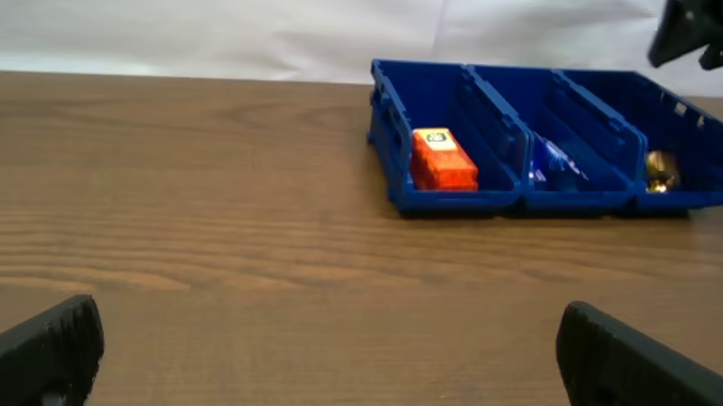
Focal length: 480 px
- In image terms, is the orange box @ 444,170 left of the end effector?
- No.
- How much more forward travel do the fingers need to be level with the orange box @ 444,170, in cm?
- I'd say 27.5 cm.
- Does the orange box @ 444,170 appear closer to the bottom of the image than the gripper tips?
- No.
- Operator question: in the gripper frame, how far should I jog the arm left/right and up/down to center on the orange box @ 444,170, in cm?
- It's 8.4 cm to the right and 11.0 cm down in the gripper's frame.
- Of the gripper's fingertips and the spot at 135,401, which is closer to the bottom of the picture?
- The spot at 135,401 is nearer the bottom of the picture than the gripper's fingertips.
